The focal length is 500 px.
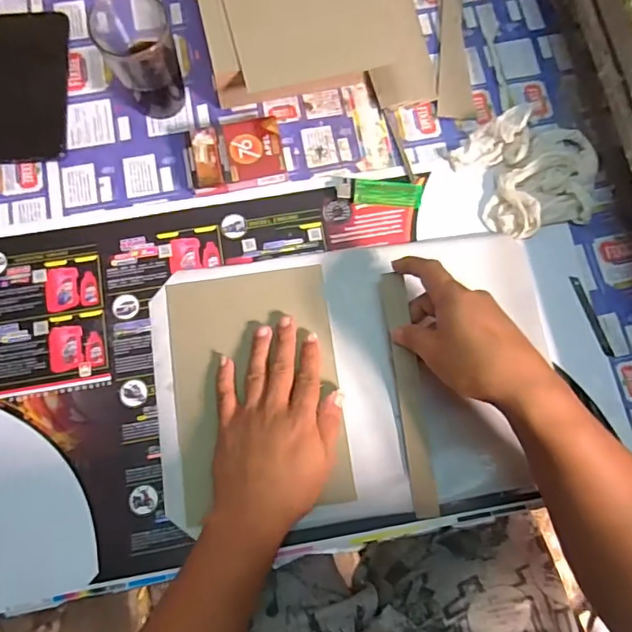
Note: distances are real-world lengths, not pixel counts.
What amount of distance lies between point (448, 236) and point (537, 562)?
1.043 ft

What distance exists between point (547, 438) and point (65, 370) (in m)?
0.393

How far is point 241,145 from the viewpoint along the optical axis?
0.469 metres

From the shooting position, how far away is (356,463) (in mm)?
427

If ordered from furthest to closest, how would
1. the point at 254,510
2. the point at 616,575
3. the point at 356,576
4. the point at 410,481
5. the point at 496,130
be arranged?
the point at 356,576 > the point at 496,130 > the point at 410,481 > the point at 254,510 > the point at 616,575

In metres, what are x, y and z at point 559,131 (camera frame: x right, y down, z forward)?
(0.246, -0.186, 0.502)

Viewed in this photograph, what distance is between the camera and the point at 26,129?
66.4 centimetres

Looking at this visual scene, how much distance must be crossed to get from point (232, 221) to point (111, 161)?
0.138 m

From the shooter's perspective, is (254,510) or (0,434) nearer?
(254,510)

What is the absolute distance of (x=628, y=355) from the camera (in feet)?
1.483

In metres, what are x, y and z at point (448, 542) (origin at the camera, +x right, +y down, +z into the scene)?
(0.129, 0.221, 0.486)

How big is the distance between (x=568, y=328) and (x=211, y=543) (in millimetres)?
358

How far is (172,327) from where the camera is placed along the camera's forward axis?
451 mm

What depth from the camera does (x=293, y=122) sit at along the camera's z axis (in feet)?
1.645

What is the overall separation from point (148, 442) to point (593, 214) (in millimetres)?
464

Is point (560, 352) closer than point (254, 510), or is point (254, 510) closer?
point (254, 510)

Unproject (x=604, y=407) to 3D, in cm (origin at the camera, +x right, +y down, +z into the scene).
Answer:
(25.6, 8.2, 44.2)

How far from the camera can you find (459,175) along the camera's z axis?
1.613ft

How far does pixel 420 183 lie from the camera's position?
487 millimetres

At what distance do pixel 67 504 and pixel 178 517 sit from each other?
0.307 feet

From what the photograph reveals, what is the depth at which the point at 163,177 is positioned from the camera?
0.485 meters

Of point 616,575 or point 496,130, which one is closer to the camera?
point 616,575

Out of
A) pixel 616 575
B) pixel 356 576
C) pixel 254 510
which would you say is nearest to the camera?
pixel 616 575
